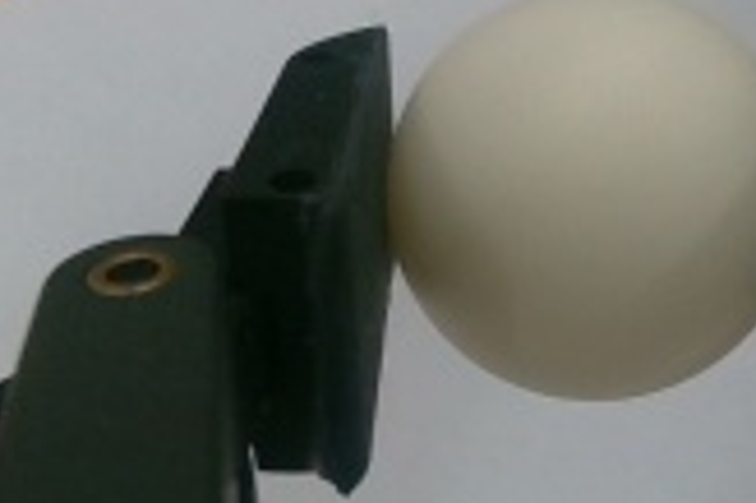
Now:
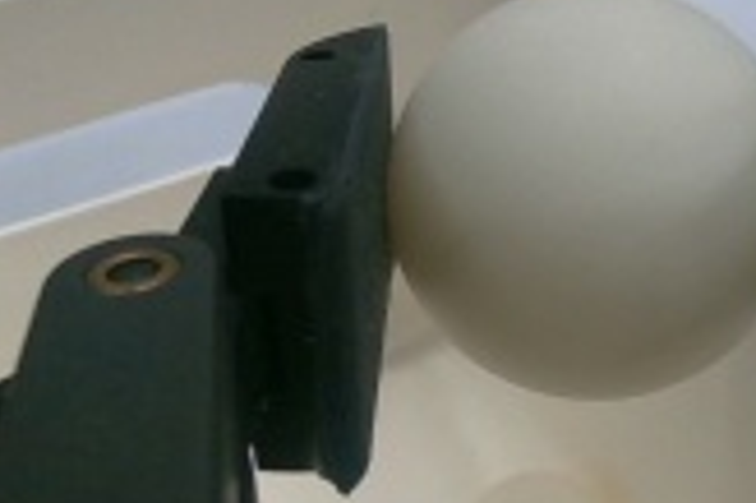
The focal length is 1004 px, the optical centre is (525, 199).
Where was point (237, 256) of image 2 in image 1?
on the gripper
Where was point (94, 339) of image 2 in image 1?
on the gripper
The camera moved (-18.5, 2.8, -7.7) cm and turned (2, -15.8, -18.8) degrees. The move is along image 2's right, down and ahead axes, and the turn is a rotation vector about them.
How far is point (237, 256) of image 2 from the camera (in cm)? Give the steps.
In image 1: it moves with the camera, so can't triangulate
Estimated depth ≈ 8.2 cm
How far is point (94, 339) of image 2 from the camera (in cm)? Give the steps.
In image 1: it moves with the camera, so can't triangulate
Estimated depth ≈ 6.9 cm
